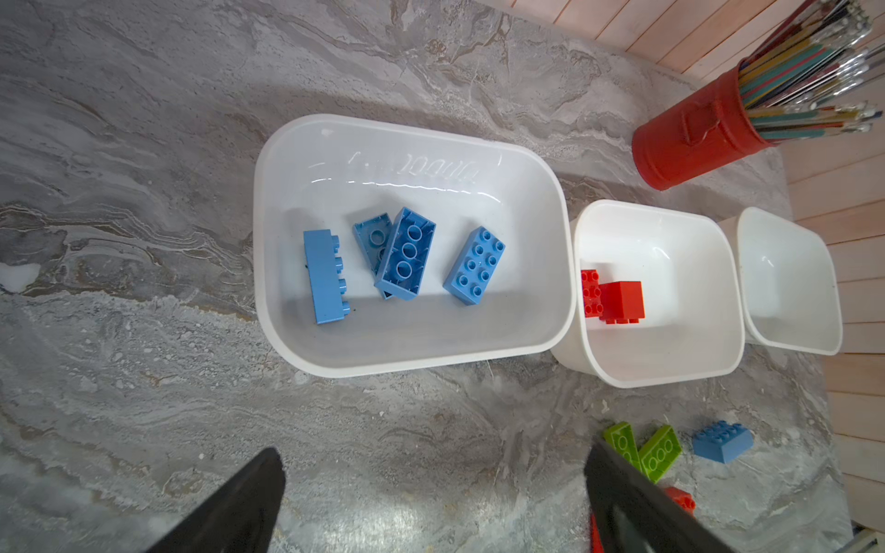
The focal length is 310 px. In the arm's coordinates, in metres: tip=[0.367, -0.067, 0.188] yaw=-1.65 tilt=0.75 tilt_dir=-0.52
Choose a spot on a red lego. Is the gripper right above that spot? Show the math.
Red lego: at (619, 294)
Going straight down, the gripper lands at: (358, 390)
Offset right in the image: about 0.262 m
Offset up in the image: about 0.080 m
Image right, in the arm's axes = (cos(yaw), sin(yaw)) = (cos(-1.65), sin(-1.65)) = (-0.079, -0.997)
Image up, in the arm's axes = (-sin(yaw), cos(yaw)) = (0.997, -0.079)
Move = offset right * image right + offset up * image up = 0.262 * (-0.079, -0.997) + 0.080 * (0.997, -0.079) = (0.059, -0.268) m
Goal = tip + move = (0.367, -0.067) + (0.059, -0.268) = (0.426, -0.335) m
Distance to move = sqrt(0.059^2 + (-0.268)^2) = 0.274 m
Lined up (within 0.02 m)? 0.274 >= 0.02, so no
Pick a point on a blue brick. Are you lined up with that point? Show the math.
Blue brick: at (477, 260)
Going straight down, the gripper lands at: (358, 390)
Offset right in the image: about 0.099 m
Offset up in the image: about 0.103 m
Image right, in the arm's axes = (cos(yaw), sin(yaw)) = (cos(-1.65), sin(-1.65)) = (-0.079, -0.997)
Image up, in the arm's axes = (-sin(yaw), cos(yaw)) = (0.997, -0.079)
Move = offset right * image right + offset up * image up = 0.099 * (-0.079, -0.997) + 0.103 * (0.997, -0.079) = (0.095, -0.107) m
Goal = tip + move = (0.367, -0.067) + (0.095, -0.107) = (0.462, -0.174) m
Distance to move = sqrt(0.095^2 + (-0.107)^2) = 0.143 m
Lined up (within 0.02 m)? 0.143 >= 0.02, so no
